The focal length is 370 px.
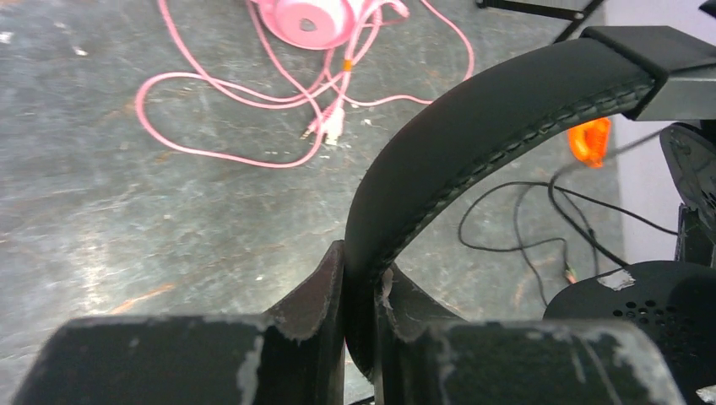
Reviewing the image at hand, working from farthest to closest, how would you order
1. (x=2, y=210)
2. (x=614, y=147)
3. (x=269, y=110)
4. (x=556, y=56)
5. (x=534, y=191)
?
(x=614, y=147) → (x=534, y=191) → (x=269, y=110) → (x=2, y=210) → (x=556, y=56)

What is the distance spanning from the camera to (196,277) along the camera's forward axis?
34.7cm

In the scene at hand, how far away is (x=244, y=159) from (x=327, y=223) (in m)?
0.114

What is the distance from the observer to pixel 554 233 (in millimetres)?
620

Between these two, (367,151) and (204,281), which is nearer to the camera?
(204,281)

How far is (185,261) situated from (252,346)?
0.350 m

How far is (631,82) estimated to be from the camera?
7.1 cm

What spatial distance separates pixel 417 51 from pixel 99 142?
0.383 metres

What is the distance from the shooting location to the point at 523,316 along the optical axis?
57.1cm

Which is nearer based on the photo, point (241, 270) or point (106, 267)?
point (106, 267)

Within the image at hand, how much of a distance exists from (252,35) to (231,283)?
0.258m

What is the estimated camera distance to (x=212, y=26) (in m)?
0.364

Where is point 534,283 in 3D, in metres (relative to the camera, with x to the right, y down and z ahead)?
(0.275, 0.128, 0.587)

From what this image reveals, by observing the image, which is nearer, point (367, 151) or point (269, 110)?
point (269, 110)

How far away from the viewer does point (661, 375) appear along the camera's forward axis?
3.1cm

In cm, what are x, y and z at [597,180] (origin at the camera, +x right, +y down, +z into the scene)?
(44.6, -4.3, 69.2)

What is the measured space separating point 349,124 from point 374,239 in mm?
361

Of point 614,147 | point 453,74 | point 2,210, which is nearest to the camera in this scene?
point 2,210

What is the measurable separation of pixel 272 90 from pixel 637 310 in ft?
1.181

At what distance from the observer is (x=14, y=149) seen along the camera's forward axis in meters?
0.287

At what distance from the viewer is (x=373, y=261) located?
90 millimetres

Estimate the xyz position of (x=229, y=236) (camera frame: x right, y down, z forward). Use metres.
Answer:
(-0.134, 0.033, 0.364)

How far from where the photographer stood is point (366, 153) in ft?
1.458
